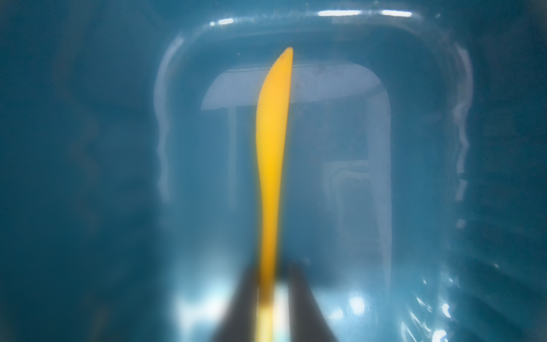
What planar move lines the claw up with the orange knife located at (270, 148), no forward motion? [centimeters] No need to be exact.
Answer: right by 0; up by 6
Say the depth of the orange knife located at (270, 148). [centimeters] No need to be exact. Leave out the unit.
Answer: 8
